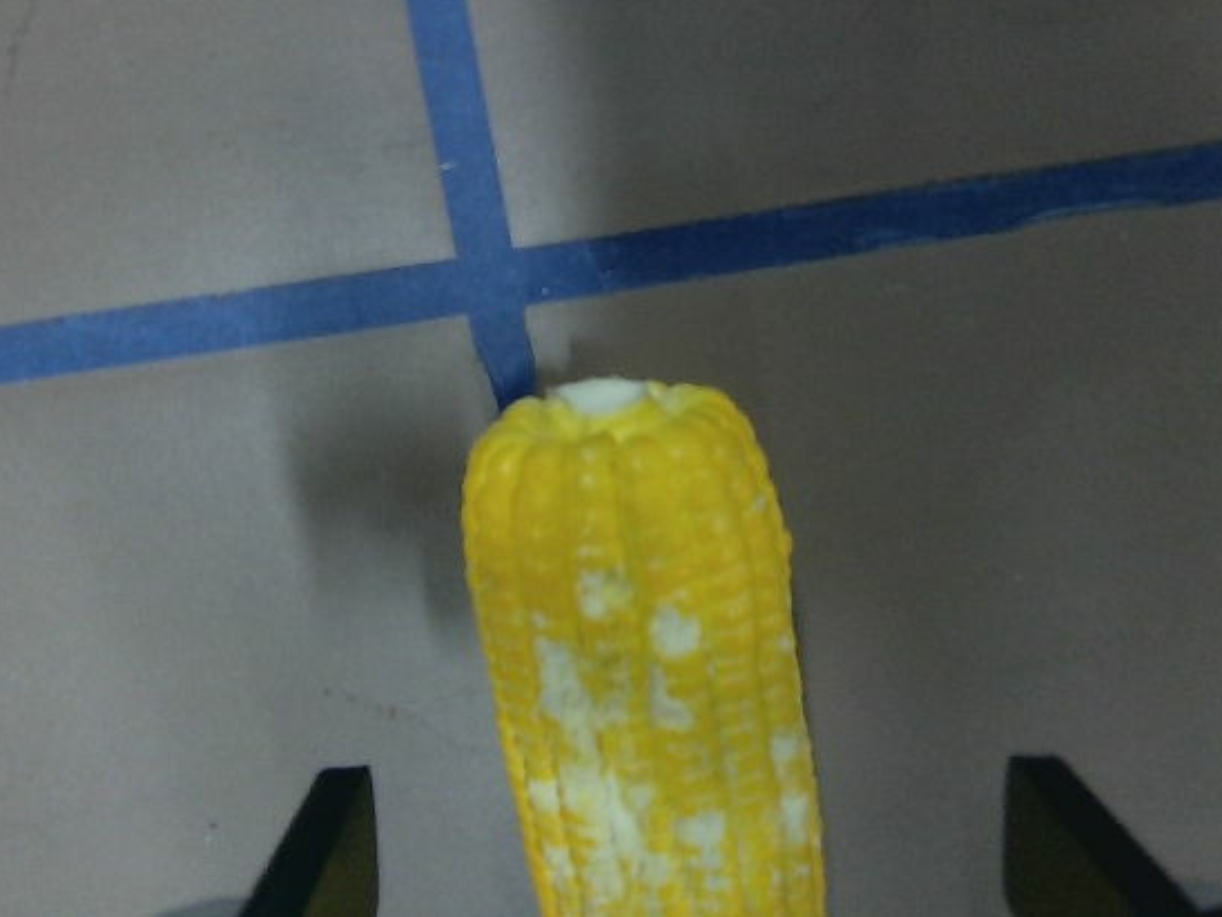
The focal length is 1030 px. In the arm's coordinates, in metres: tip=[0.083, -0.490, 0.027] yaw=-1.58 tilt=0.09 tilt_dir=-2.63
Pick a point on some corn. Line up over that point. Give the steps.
Corn: at (627, 541)
Going straight down, the gripper lands at: (681, 787)
Error right in the image: about -0.008 m
Error up in the image: about 0.044 m
Image right, in the arm's axes = (cos(yaw), sin(yaw)) = (cos(-1.58), sin(-1.58)) = (-0.009, -1.000)
Image up, in the arm's axes = (-sin(yaw), cos(yaw)) = (1.000, -0.009)
Move = error right * image right + error up * image up = -0.008 * (-0.009, -1.000) + 0.044 * (1.000, -0.009) = (0.044, 0.008) m
Target = tip + move = (0.083, -0.490) + (0.044, 0.008) = (0.127, -0.482) m
Distance to move = sqrt(0.044^2 + 0.008^2) = 0.045 m
Lined up to begin with (within 0.02 m)? 0.045 >= 0.02, so no
